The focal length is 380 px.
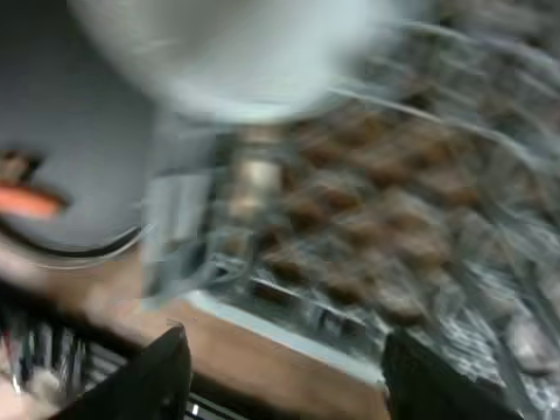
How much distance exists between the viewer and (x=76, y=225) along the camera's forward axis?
0.419 meters

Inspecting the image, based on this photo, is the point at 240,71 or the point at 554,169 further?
the point at 554,169

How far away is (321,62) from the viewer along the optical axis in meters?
0.239

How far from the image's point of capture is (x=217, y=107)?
21.6 cm

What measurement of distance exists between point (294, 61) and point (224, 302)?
0.219 metres

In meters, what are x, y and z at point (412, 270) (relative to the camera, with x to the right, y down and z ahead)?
(0.109, 0.049, 0.308)

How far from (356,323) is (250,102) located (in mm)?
212

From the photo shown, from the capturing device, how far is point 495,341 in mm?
291

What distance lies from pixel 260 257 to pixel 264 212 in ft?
0.139

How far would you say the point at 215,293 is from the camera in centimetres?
35.4

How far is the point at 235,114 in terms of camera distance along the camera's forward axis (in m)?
0.226

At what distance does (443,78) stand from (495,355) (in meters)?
0.215

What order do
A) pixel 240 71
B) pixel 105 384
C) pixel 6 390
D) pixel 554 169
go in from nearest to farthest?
pixel 105 384, pixel 240 71, pixel 554 169, pixel 6 390

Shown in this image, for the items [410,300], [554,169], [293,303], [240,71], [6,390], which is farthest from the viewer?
[6,390]

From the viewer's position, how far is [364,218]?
31.3cm

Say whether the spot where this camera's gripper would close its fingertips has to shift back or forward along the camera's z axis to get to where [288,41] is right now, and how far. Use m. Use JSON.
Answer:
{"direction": "forward", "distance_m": 0.129}

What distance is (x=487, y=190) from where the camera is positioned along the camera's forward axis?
0.894 feet

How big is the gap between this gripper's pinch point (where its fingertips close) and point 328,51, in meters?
0.199

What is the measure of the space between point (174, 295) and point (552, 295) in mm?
294

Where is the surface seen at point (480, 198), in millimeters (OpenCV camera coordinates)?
(148, -8, 275)

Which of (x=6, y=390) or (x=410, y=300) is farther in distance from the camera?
(x=6, y=390)

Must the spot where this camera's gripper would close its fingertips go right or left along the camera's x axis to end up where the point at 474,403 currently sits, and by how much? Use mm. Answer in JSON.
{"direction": "right", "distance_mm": 29}

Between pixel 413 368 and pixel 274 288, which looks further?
pixel 274 288

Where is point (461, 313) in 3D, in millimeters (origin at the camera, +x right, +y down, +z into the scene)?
(143, 81, 294)

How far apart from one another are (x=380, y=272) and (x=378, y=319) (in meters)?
0.041

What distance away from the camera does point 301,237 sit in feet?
1.083

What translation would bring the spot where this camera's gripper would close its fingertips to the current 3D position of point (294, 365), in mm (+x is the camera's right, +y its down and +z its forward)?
(13, 120, 282)
